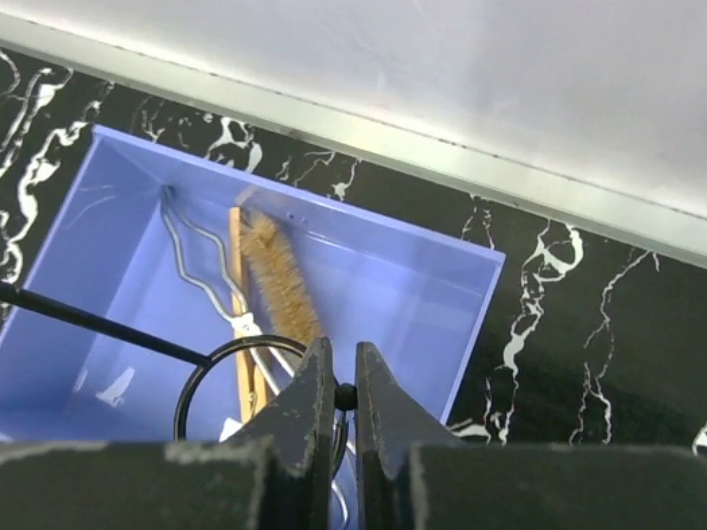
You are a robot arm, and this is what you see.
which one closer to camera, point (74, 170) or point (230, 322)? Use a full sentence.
Of the two, point (74, 170) and point (230, 322), the one nearest the camera is point (230, 322).
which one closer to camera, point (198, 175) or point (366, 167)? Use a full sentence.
Of the two, point (198, 175) and point (366, 167), the one nearest the camera is point (198, 175).
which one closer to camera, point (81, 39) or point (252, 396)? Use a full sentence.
Of the two, point (81, 39) and point (252, 396), the one nearest the camera is point (252, 396).
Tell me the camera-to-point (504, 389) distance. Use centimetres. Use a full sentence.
Looking through the camera, point (504, 389) is about 28.7 cm away.
